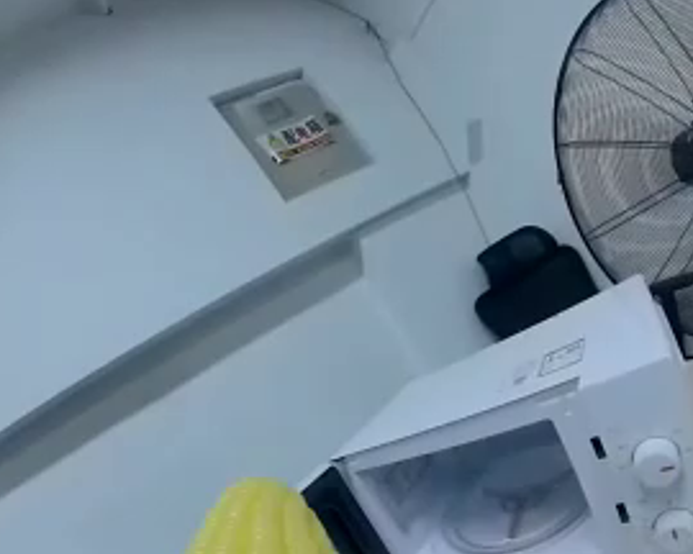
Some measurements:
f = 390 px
Comparing how far pixel (440,280) and pixel (14,465) are from the camera, the nearer is pixel (14,465).
In camera coordinates, pixel (247,398) has a depth of four feet.
Along the camera's viewing axis, pixel (291,427) is four feet out.
Along the camera's viewing axis, pixel (142,44) is five feet out.
